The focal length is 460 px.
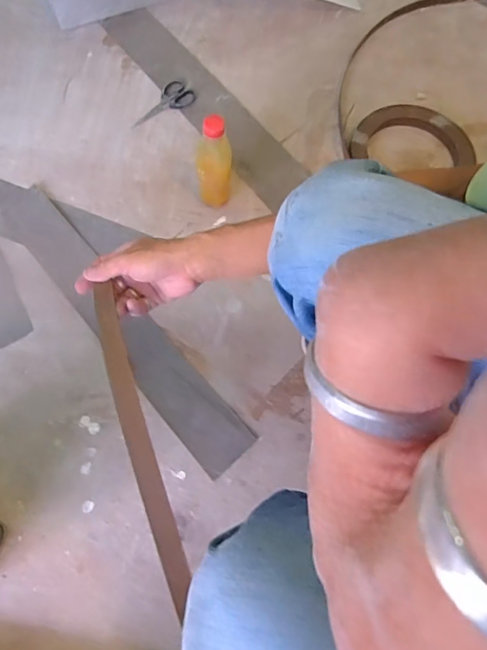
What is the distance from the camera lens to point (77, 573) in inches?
23.44

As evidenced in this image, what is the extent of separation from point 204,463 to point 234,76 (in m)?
0.683

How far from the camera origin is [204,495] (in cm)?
62.4

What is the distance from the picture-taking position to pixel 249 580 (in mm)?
244

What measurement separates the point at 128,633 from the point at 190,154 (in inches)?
27.07

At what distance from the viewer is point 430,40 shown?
0.877m

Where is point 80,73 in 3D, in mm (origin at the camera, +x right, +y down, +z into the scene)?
(-320, -493, 826)

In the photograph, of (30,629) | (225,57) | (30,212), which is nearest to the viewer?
(30,629)

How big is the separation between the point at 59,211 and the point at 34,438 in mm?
358

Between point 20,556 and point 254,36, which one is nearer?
point 20,556

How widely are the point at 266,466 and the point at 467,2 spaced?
100.2 cm

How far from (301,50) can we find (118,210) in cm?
49.5

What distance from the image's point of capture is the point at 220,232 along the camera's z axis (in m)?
0.451

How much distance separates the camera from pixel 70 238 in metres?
0.719

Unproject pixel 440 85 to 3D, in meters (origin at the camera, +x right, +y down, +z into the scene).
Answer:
(0.370, -0.453, 0.845)

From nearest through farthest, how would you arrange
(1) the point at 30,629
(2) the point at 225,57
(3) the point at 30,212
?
(1) the point at 30,629 → (3) the point at 30,212 → (2) the point at 225,57

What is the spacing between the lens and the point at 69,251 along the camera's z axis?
71.2cm

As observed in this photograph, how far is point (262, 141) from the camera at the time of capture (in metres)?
0.780

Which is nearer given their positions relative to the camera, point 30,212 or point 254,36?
point 30,212

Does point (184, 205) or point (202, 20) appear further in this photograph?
point (202, 20)

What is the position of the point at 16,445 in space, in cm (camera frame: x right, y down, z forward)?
(-30.8, 16.0, 63.0)

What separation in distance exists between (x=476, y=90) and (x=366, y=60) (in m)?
0.213

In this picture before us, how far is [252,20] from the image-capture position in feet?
2.866
